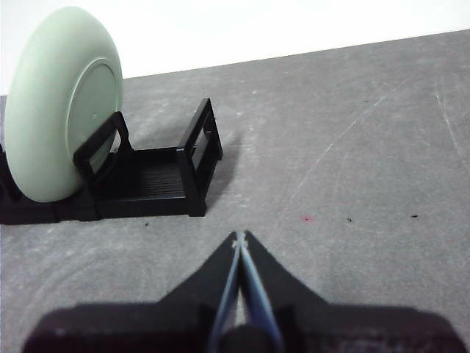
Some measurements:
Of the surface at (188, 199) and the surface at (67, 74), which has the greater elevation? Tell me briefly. The surface at (67, 74) is higher.
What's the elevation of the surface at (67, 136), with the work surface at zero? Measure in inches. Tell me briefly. Its height is 3.9 inches.
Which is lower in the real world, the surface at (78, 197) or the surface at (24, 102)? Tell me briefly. The surface at (78, 197) is lower.
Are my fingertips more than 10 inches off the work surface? no
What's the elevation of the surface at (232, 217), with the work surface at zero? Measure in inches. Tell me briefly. Its height is 0.0 inches.
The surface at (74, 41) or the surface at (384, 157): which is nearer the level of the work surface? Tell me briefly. The surface at (384, 157) is lower.
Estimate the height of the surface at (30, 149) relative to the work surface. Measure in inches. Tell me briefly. It's 4.2 inches up.
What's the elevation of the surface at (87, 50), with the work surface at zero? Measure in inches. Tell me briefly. Its height is 6.3 inches.
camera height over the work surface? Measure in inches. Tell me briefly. It's 8.3 inches up.
